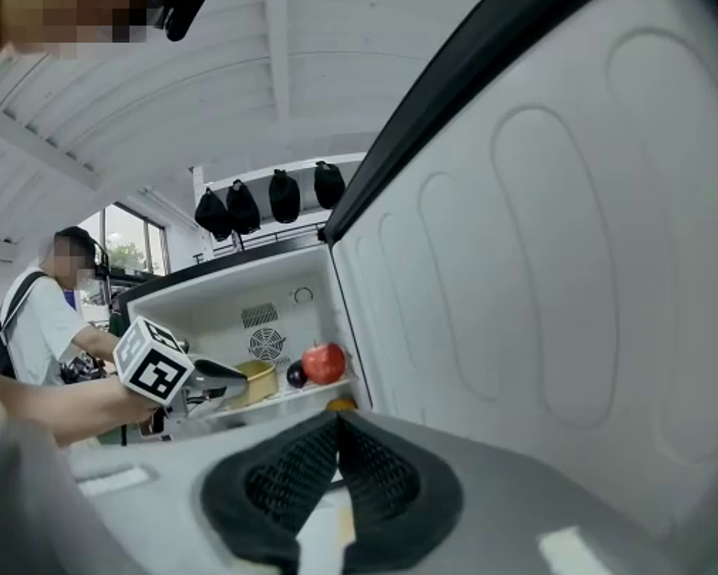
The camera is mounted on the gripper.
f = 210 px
(1) Is pixel <223, 281> more distant from the camera than 0.49 m?
Solution: No
(2) How far is it from pixel <388, 315> over to pixel <337, 258> in m? Round it.
Solution: About 0.10 m
(3) Depth reading at pixel <337, 258> in m? Round it.
Solution: About 0.28 m
(4) For this image, determine the depth of pixel <388, 315>. Use m. Round it.
Solution: About 0.22 m
